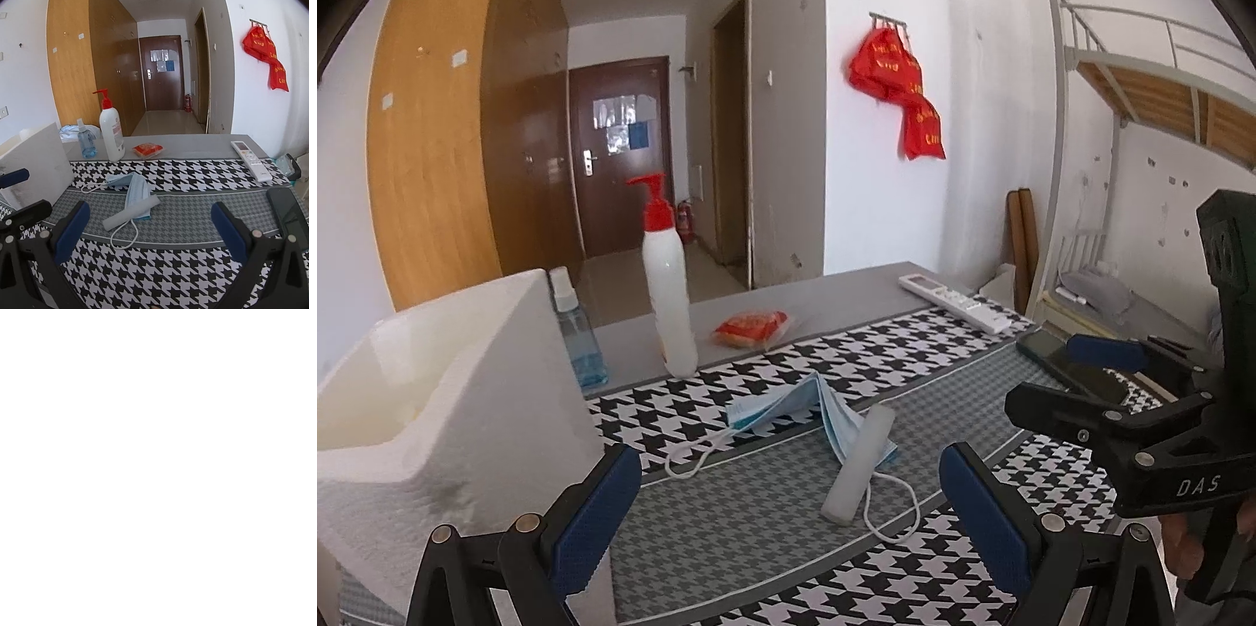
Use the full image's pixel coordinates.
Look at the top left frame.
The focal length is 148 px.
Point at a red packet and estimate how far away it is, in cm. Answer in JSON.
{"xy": [147, 149], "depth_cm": 40.1}
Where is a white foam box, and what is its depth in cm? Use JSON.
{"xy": [37, 165], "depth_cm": 23.3}
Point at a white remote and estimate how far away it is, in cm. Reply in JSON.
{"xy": [251, 160], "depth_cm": 31.6}
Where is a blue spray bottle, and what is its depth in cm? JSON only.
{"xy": [86, 141], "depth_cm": 42.2}
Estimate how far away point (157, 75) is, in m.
3.272
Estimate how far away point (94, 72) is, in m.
1.170
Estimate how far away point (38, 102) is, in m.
1.099
